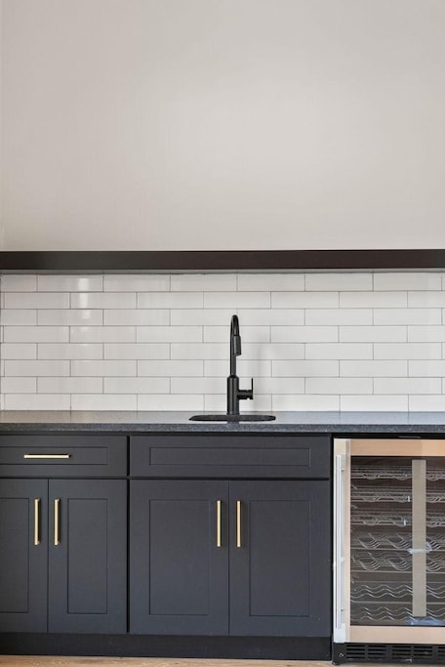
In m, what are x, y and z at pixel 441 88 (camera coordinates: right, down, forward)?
(0.99, -1.11, 3.68)

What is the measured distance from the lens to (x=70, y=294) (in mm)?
3782

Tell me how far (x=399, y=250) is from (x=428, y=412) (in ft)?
2.47

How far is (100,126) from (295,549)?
2.07 meters

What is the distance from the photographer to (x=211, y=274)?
374 cm

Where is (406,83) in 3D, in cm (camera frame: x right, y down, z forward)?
(84, -113, 369)

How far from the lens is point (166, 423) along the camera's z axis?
3.18 meters

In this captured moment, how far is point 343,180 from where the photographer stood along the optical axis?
3.71m

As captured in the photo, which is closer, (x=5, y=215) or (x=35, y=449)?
(x=35, y=449)

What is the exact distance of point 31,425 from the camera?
317 centimetres

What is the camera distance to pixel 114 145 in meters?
3.77

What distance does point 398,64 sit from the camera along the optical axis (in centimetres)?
369

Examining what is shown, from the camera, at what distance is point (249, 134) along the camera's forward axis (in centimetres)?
373

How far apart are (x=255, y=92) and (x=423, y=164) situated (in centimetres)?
83

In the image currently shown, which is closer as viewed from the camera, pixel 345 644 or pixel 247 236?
pixel 345 644

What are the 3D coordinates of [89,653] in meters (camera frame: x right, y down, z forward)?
(-0.52, 1.24, 3.21)

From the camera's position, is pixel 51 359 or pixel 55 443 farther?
pixel 51 359

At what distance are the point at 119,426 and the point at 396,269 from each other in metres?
1.32

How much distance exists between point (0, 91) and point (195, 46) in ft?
3.04

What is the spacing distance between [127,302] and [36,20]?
1.38 metres

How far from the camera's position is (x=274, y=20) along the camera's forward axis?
3723mm
